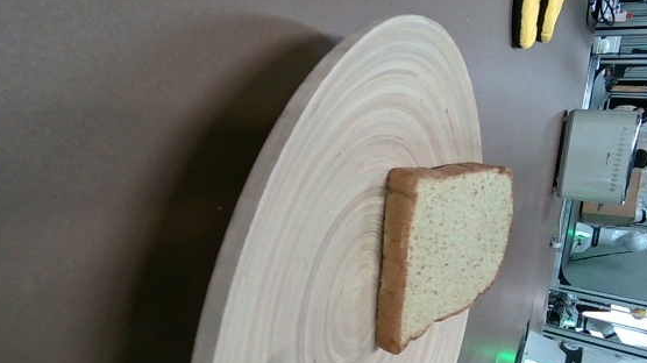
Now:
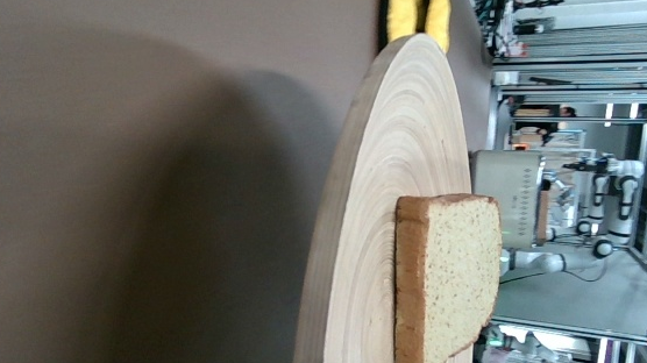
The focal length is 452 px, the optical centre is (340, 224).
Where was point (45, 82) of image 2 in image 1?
out of view
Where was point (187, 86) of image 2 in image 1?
out of view
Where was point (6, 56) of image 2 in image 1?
out of view
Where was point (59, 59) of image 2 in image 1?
out of view
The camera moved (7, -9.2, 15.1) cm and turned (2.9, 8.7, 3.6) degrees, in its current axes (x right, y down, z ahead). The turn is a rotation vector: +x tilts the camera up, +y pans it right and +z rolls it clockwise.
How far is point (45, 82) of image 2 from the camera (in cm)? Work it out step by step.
In image 1: out of view, so can't triangulate
Depth ~ 12.8 cm
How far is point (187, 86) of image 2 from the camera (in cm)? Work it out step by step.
In image 1: out of view, so can't triangulate
Depth ~ 18.2 cm
